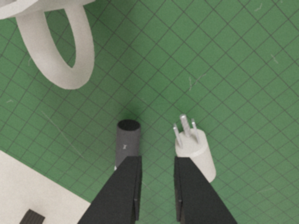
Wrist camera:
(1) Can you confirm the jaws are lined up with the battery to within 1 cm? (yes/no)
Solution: no
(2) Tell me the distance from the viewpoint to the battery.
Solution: approximately 17 cm
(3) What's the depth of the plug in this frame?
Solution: approximately 16 cm
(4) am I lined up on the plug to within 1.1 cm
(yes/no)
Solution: no
